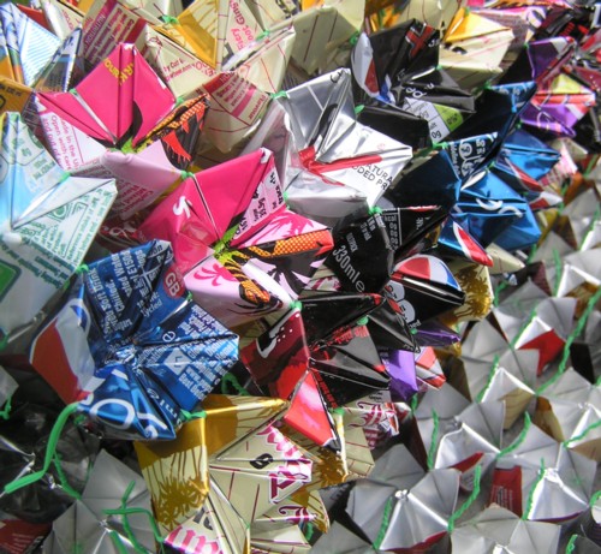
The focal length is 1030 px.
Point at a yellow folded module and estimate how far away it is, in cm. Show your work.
Pixel: (226, 476)
Endpoints: (154, 513), (293, 442)
Span in pixels = sqrt((293 - 154)^2 + (513 - 442)^2) = 156 px
True span ≈ 5.1 cm
Depth = focal length * true span / span in pixels = 1030 * 5.1 / 156 = 33.7 cm
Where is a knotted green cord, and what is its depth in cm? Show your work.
Pixel: (132, 512)
Endpoints: (122, 496), (147, 552)
Span in pixels = sqrt((147 - 122)^2 + (552 - 496)^2) = 61 px
True span ≈ 2.0 cm
Depth = focal length * true span / span in pixels = 1030 * 2.0 / 61 = 33.8 cm
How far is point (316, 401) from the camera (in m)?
0.372
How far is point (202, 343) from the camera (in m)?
0.320
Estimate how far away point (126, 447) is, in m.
0.366
